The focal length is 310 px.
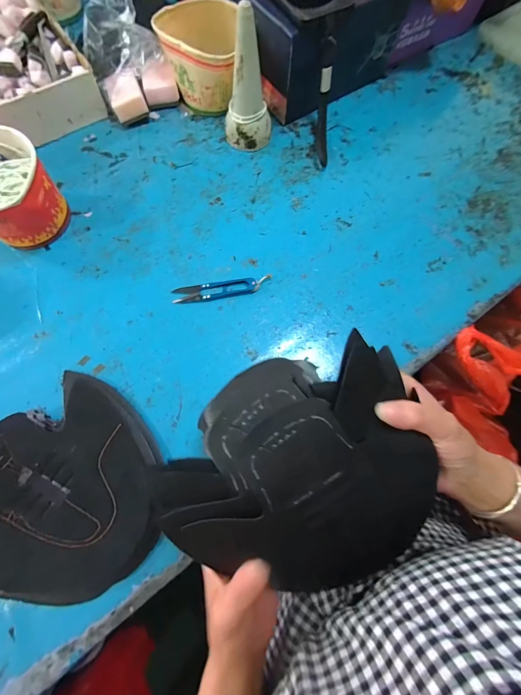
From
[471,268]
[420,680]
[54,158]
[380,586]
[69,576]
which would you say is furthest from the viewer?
[54,158]

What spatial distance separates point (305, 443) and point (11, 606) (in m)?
0.321

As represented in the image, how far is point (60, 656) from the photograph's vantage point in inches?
10.99

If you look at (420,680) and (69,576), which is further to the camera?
(69,576)

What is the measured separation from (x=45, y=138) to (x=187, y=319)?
35.4cm

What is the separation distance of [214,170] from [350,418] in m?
0.404

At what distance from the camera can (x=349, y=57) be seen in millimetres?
438

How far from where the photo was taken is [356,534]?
25.3cm

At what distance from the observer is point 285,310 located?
38.7cm

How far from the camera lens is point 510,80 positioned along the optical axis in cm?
52.4

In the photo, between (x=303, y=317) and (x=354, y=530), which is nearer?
(x=354, y=530)

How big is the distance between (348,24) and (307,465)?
52.6 cm

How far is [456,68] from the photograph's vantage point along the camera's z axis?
1.750 feet

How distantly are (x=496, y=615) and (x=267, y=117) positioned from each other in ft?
1.855

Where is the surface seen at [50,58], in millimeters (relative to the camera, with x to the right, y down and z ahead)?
(-315, -433, 464)

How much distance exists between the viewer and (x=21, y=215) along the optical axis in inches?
13.93

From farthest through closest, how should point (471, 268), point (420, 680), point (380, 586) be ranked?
point (471, 268), point (380, 586), point (420, 680)

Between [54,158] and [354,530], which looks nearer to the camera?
[354,530]

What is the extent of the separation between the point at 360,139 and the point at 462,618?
56.3cm

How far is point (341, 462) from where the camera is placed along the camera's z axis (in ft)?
0.779

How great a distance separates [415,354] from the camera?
1.222 ft

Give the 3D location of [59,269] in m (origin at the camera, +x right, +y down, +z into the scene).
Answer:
(-0.260, -0.100, 0.400)

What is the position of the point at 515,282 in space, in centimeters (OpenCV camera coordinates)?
(33.3, -8.5, 40.5)
